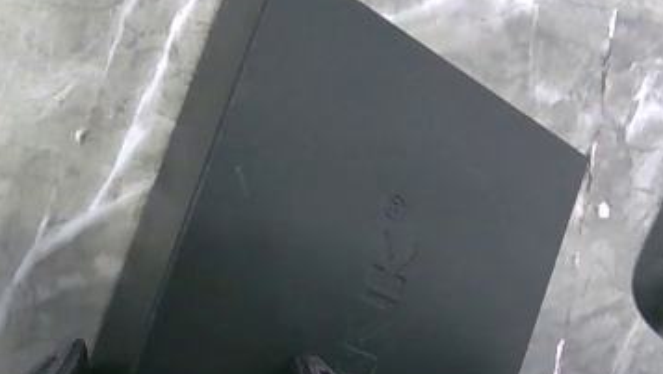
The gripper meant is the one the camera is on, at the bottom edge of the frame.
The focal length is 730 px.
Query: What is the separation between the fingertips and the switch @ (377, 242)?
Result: Approximately 0.049 m.
